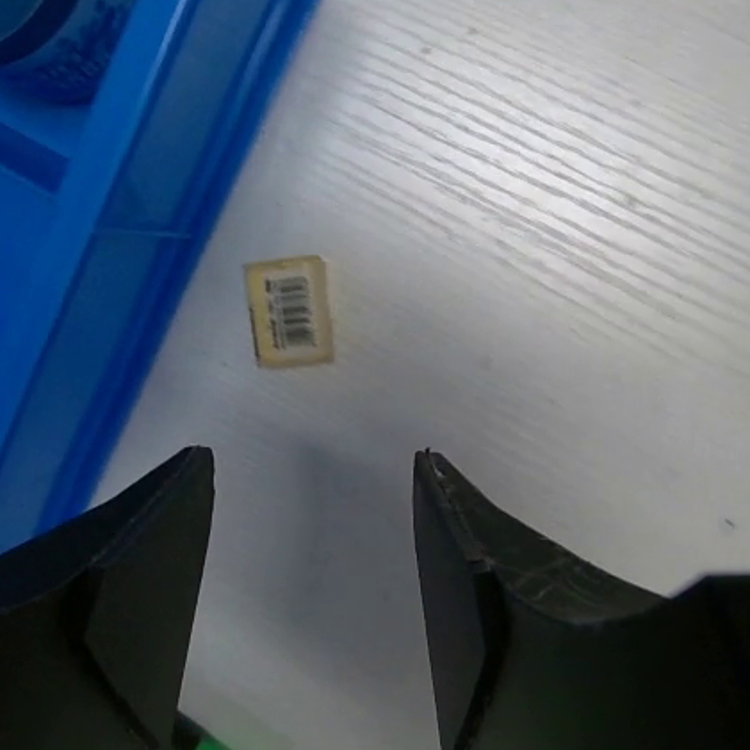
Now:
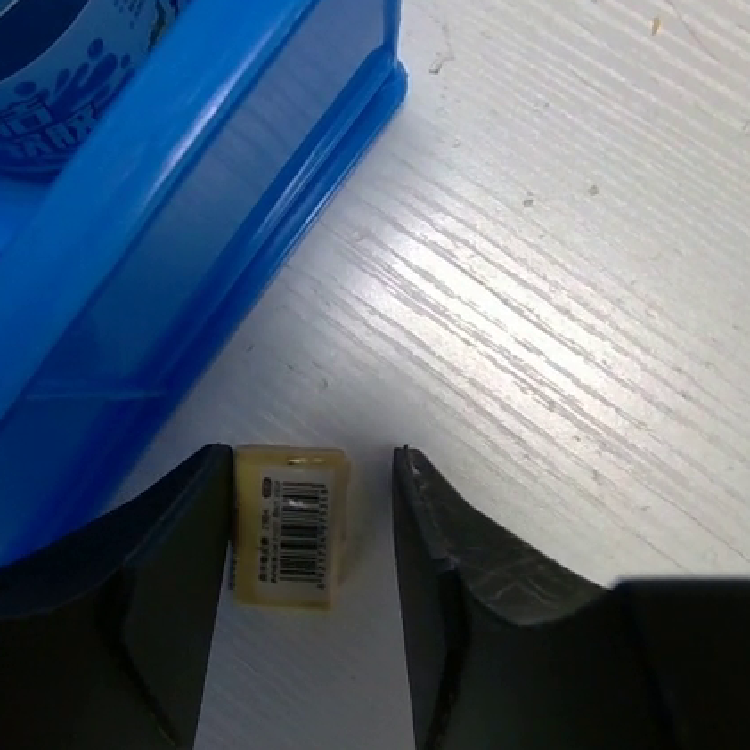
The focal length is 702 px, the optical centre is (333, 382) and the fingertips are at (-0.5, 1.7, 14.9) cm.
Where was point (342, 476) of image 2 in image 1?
[320, 273]
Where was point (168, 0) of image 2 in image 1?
out of view
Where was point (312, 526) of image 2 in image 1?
[303, 306]
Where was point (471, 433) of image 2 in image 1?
[408, 228]
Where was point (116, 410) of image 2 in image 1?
[163, 248]
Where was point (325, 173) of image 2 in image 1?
[274, 54]
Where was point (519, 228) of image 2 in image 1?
[422, 72]
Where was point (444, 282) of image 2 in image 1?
[373, 122]
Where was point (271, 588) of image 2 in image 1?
[281, 352]
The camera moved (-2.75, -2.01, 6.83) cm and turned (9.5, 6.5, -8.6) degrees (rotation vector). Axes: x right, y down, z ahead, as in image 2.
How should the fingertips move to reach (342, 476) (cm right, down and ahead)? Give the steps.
Match in image 1: (320, 273)
Lens distortion: small
With the camera's turn undone = (320, 273) rotated by (-9.5, -6.5, 8.6) degrees = (248, 383)
Parallax in x = 248 - 342 = -94 px
Pixels from centre = 248 - 333 = -85 px
Depth = (focal length · move right - pixels from centre · move ahead) / parallax = (702 · (-2.75) - (-85) · 6.83) / (-94) = (-1930.5 - (-580.55)) / (-94) = -1349.95 / (-94) = 14.4 cm
Right of the camera = (x - centre x) · depth / focal length = (342 - 333) · 14.4 / 702 = 0.2 cm
Down from the camera = (y - centre y) · depth / focal length = (476 - 382) · 14.4 / 702 = 1.9 cm
Offset = (right, down, depth) - fingertips = (0.2, 1.9, 14.4) - (-0.5, 1.7, 14.9) = (0.7, 0.2, -0.5) cm
Between the fingers? yes
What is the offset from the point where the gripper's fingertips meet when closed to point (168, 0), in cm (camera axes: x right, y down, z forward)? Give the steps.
Match in image 1: out of view, so can't triangulate
Depth by eye ≈ 13.3 cm
Right of the camera = (x - centre x) · depth / focal length = (168 - 333) · 13.3 / 702 = -3.1 cm
Down from the camera = (y - centre y) · depth / focal length = (0 - 382) · 13.3 / 702 = -7.2 cm
Offset = (right, down, depth) - fingertips = (-3.1, -7.2, 13.3) - (-0.5, 1.7, 14.9) = (-2.6, -8.9, -1.6) cm
Between the fingers? no
